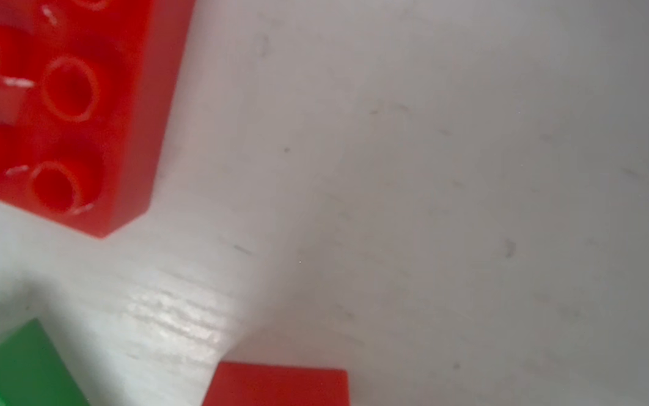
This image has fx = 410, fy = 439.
Operator: What depth does the camera see the small red brick at 274,399 at?
Robot: Approximately 0.085 metres.
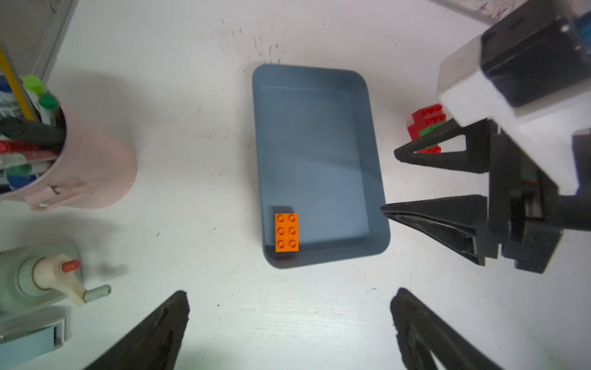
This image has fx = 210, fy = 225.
Operator: What depth does the camera see the orange brick at 286,232 at?
Robot: Approximately 0.283 metres.
